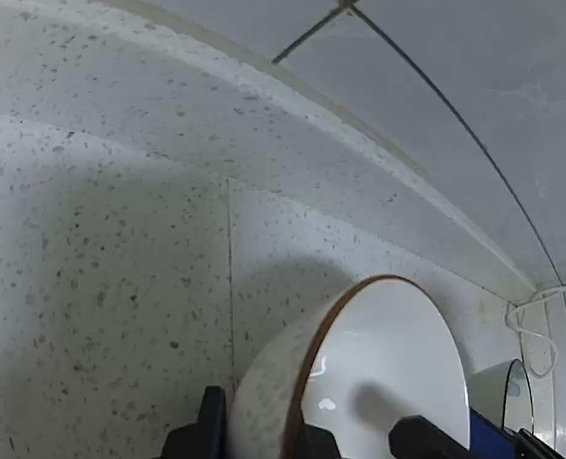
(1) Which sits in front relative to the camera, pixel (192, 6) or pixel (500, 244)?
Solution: Pixel (192, 6).
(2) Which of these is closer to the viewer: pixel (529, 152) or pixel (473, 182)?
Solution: Pixel (529, 152).
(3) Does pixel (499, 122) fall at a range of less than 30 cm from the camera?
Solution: Yes.
